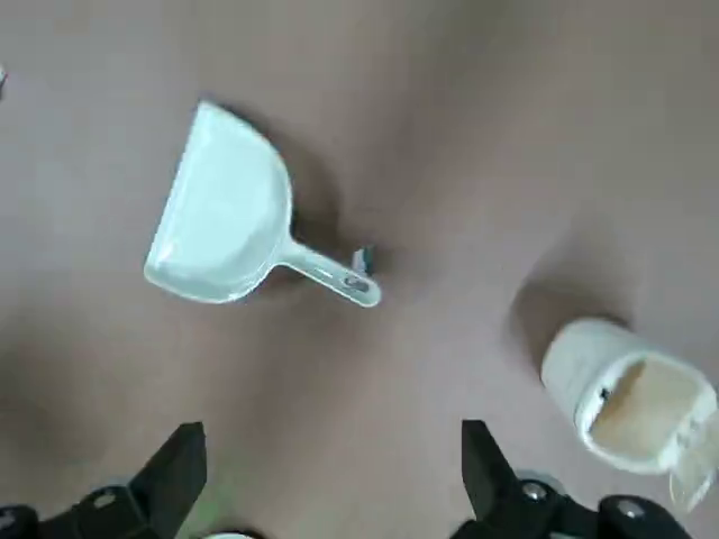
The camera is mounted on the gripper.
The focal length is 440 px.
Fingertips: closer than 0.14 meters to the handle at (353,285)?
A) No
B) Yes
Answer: A) No
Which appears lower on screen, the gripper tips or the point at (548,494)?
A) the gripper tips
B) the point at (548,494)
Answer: B) the point at (548,494)
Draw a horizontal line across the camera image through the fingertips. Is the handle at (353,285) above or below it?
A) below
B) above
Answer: B) above
